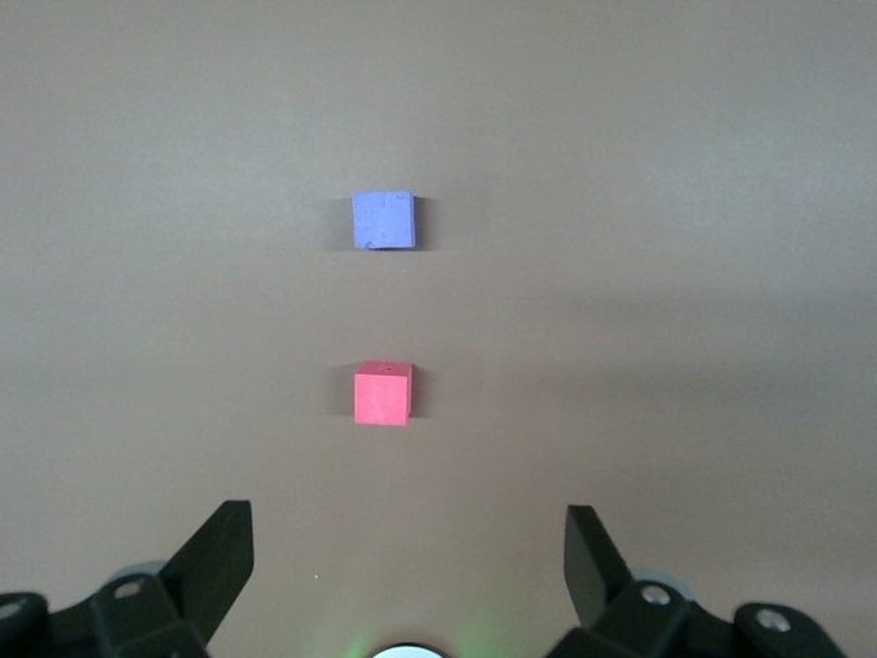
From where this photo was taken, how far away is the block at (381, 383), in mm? Its depth is about 601 mm.
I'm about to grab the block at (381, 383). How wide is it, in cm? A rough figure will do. Best guess: 6 cm.
